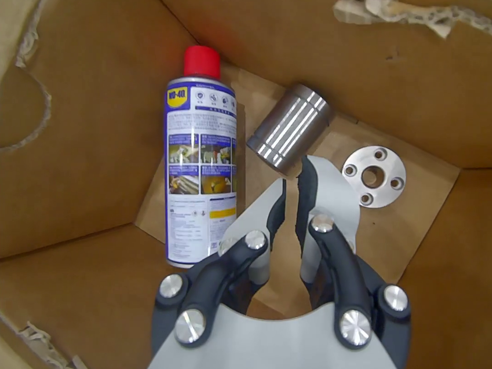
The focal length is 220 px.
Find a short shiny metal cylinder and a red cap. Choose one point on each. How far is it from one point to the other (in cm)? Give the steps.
Short shiny metal cylinder: pixel (290, 132), depth ≈ 18.3 cm
Red cap: pixel (202, 62), depth ≈ 19.4 cm
Offset across the image ≈ 10.3 cm
Depth offset = 19.4 − 18.3 = 1.1 cm
Distance = √(offset across the image² + depth offset²) = √(10.3² + 1.1²) = 10.4 cm
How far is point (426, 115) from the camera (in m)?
0.136
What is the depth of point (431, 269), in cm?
17.9
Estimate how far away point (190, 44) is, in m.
0.203
